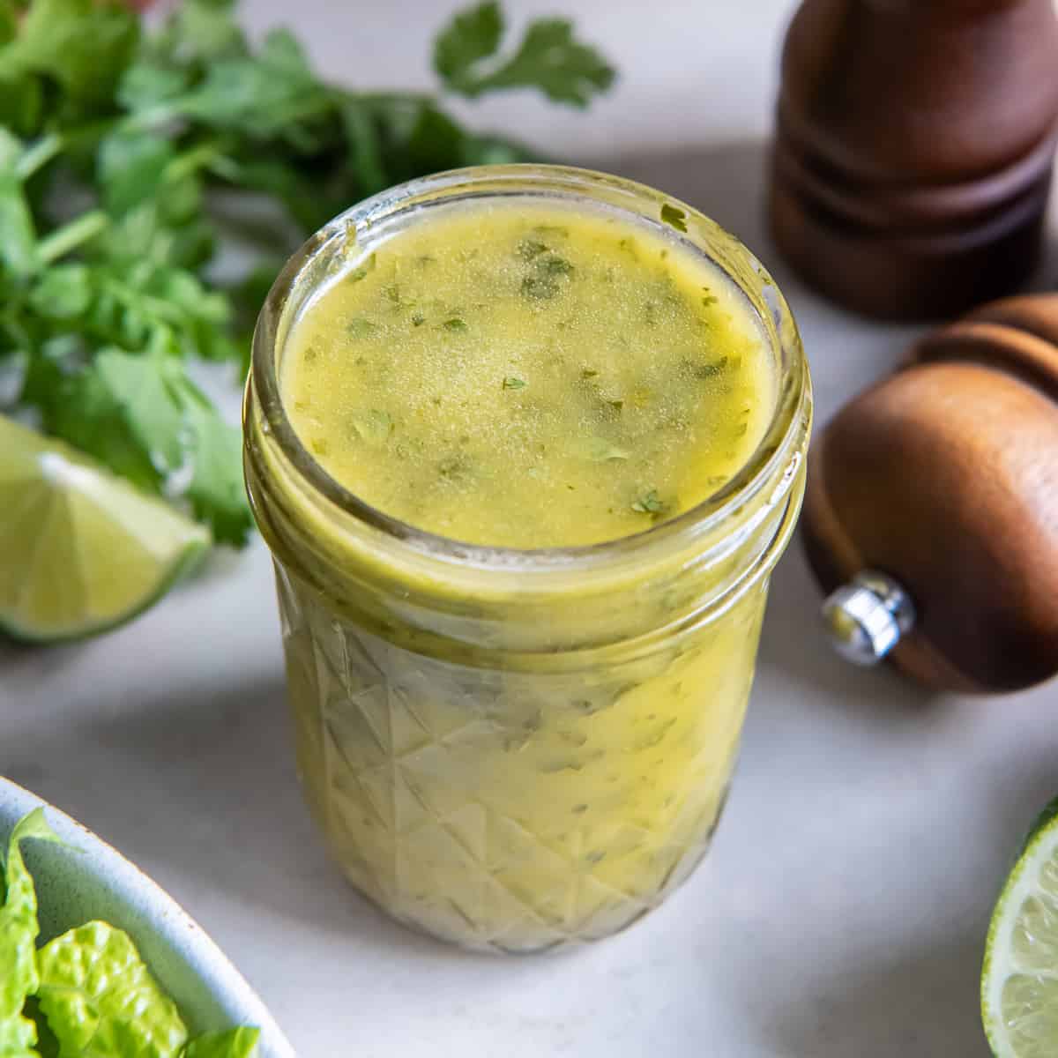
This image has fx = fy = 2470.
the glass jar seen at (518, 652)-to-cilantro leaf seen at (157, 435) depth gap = 8 centimetres.
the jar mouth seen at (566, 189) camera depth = 34 centimetres.
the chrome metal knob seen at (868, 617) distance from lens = 36 centimetres.
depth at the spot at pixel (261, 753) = 38 centimetres.
